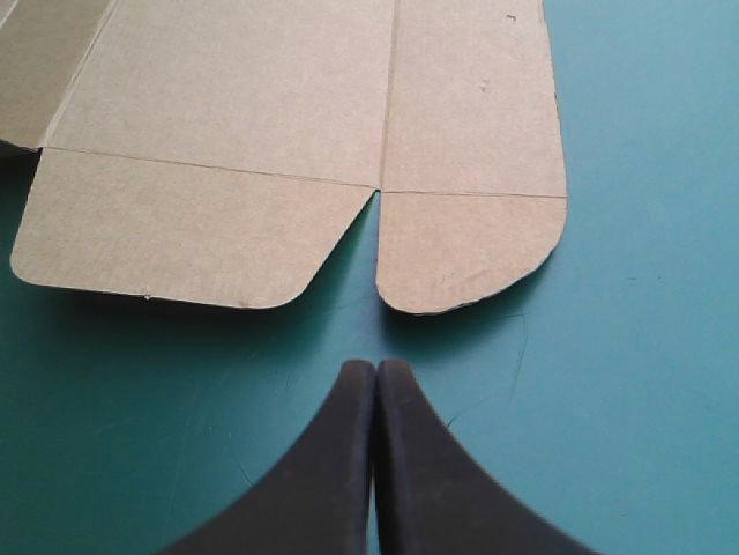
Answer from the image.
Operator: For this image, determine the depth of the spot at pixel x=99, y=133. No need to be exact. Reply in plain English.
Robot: Approximately 30 centimeters.
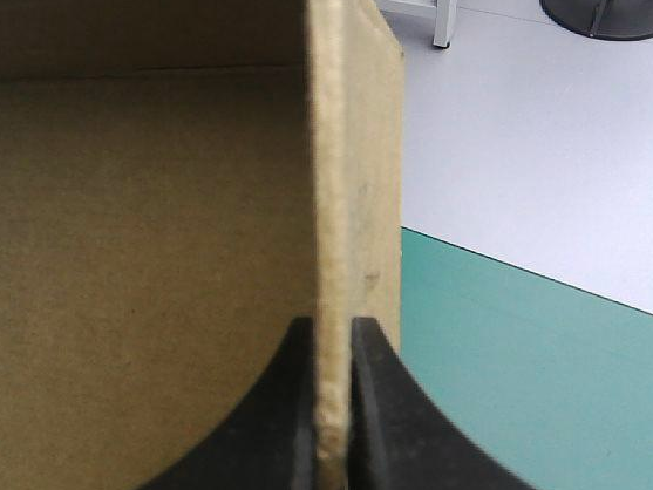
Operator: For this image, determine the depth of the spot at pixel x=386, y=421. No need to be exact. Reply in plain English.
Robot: Approximately 8 centimeters.
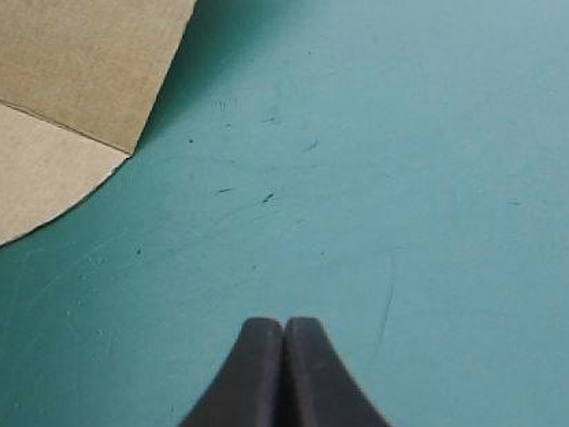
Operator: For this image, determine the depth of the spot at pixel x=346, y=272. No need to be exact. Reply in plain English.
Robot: Approximately 26 centimeters.
